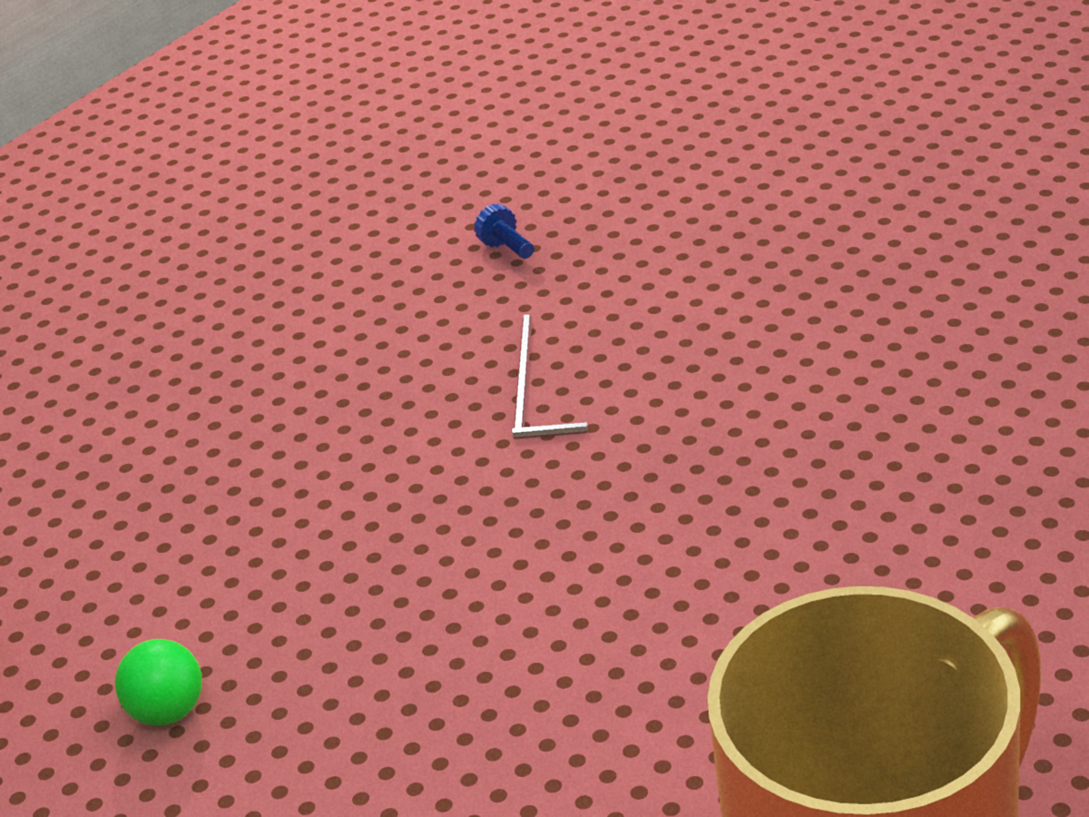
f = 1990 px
depth at the hex key at pixel [522, 396]	803 millimetres.
how much farther the point at [478, 349] is than the ball at pixel [158, 682]	168 millimetres.
the mug at pixel [874, 708] camera range	560 millimetres.
